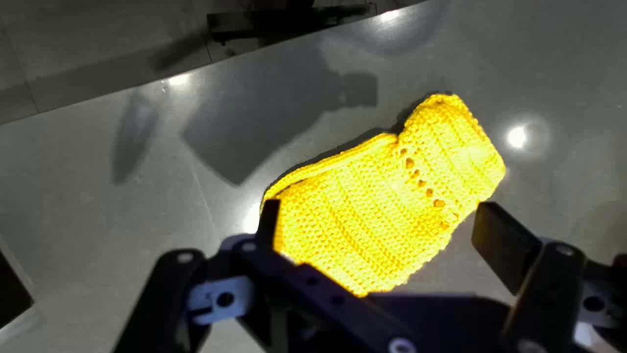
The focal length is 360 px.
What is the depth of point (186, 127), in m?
0.406
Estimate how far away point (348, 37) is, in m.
0.420
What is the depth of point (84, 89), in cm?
116.2
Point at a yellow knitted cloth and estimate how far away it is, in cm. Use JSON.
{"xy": [377, 202], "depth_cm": 41.8}
